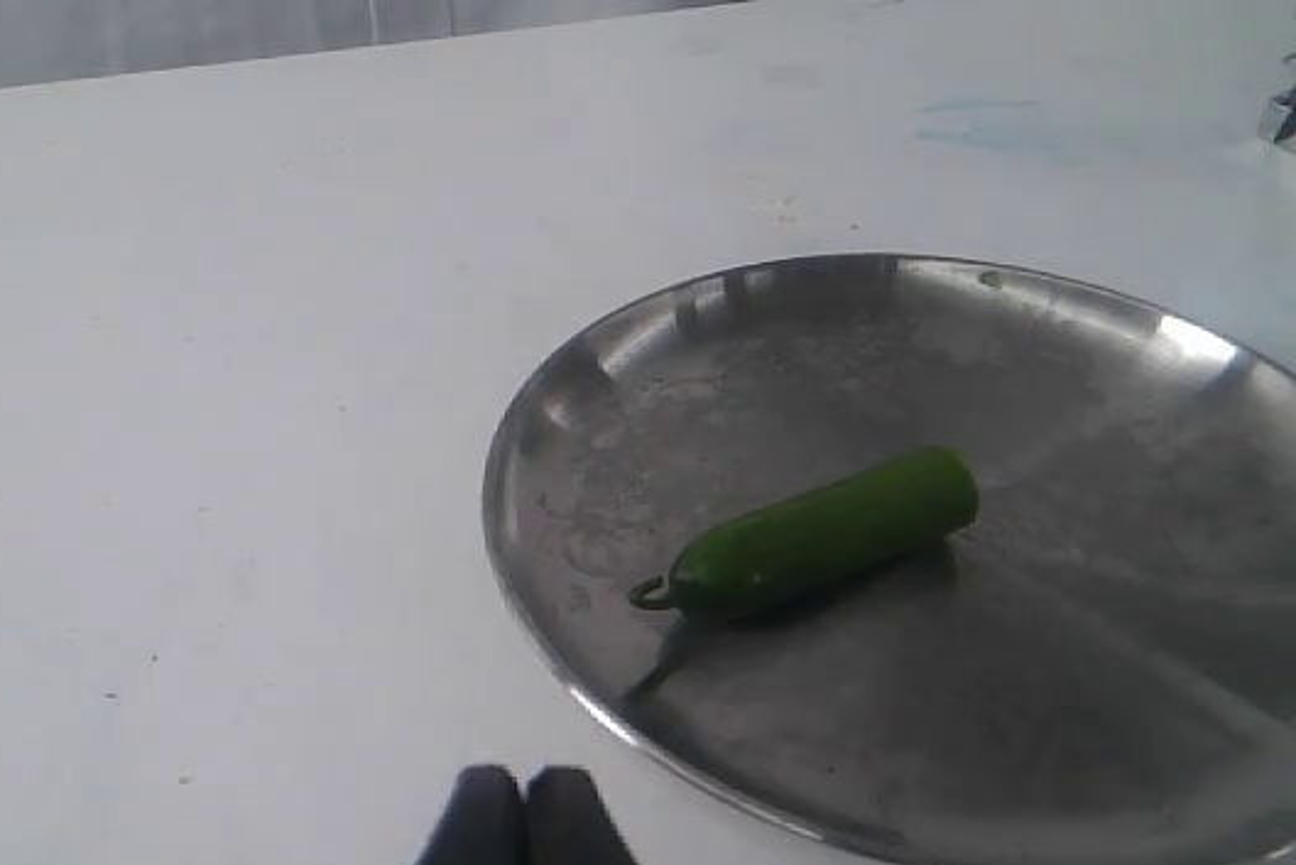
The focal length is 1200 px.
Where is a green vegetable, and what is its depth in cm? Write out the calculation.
Location: (824, 530)
Opposite edges: (642, 608), (975, 483)
Apparent span = sqrt((975 - 642)**2 + (608 - 483)**2) = 356 px
True span ~ 9.5 cm
Depth = focal length * true span / apparent span = 1200 * 9.5 / 356 = 32.0 cm
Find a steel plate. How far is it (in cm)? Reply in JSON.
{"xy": [1101, 763], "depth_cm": 27.5}
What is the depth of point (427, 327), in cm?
43.4
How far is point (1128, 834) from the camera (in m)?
0.261
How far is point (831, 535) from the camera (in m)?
0.308
